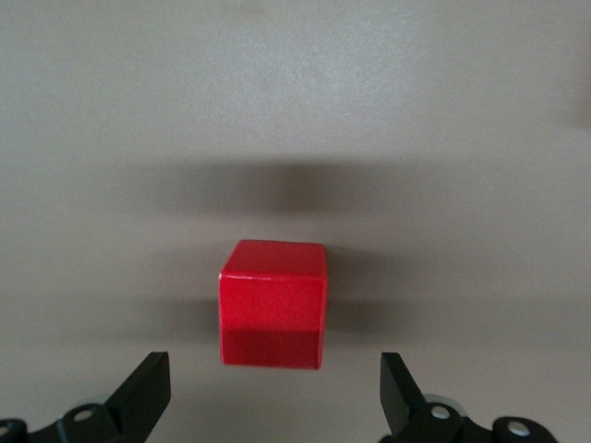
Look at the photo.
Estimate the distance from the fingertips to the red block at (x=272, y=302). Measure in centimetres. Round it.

Around 3 centimetres to the red block at (x=272, y=302).

